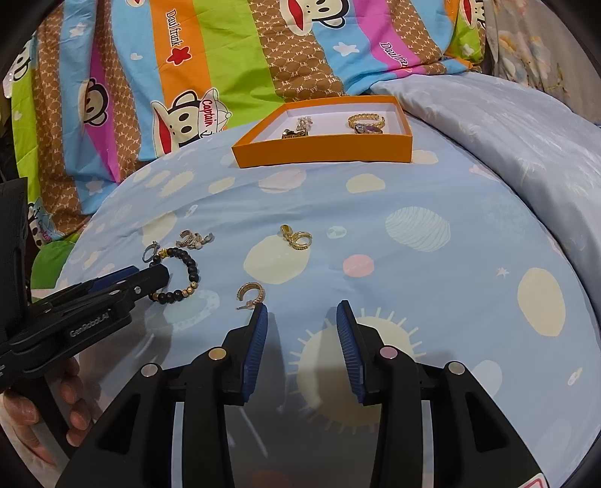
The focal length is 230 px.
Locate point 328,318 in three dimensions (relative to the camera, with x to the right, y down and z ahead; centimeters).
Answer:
(1.5, 3.7, 12.7)

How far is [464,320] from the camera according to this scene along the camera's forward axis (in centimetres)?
10.5

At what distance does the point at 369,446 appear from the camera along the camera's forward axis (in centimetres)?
7.8

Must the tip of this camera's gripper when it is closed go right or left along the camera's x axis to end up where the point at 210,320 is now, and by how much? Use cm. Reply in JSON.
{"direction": "left", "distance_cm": 6.2}

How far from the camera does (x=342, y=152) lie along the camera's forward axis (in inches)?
9.04

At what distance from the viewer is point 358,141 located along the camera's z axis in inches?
8.42

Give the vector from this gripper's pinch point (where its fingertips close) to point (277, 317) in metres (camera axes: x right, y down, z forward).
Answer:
(-0.015, 0.002, 0.004)

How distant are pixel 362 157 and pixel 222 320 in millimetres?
204

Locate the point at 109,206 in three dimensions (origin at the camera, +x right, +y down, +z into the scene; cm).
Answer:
(-39.3, -9.5, 34.7)

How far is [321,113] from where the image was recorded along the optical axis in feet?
1.22

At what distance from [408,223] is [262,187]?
0.478 feet

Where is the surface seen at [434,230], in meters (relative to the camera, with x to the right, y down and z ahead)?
(0.096, -0.016, 0.150)

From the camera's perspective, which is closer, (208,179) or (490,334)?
(490,334)

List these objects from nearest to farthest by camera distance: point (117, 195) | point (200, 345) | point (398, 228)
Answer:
point (200, 345)
point (398, 228)
point (117, 195)

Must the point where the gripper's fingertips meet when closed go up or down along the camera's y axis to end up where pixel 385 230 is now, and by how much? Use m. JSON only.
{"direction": "up", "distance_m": 0.053}

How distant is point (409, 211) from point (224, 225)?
15.8 cm

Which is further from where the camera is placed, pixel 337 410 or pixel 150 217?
pixel 150 217

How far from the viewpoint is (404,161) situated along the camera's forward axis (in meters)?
0.21

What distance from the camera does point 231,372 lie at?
0.234 ft

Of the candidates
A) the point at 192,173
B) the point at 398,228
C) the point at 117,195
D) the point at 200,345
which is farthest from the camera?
the point at 117,195

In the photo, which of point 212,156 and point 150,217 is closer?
point 150,217

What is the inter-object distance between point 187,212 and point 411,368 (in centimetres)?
25.0

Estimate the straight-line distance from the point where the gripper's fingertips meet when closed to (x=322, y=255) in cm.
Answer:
4.6

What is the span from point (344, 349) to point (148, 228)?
26.0cm

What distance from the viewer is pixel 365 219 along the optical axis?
17.1cm

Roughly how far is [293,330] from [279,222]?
93 mm

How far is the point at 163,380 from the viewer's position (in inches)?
2.44
